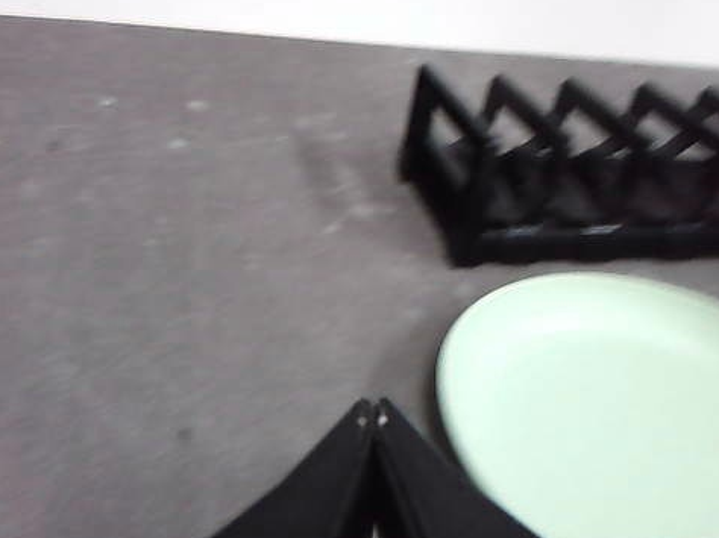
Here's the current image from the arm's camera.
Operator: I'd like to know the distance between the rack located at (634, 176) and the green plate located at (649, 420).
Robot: about 0.224m
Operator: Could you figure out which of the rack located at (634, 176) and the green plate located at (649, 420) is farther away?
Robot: the rack
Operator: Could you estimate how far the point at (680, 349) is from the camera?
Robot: about 0.345m
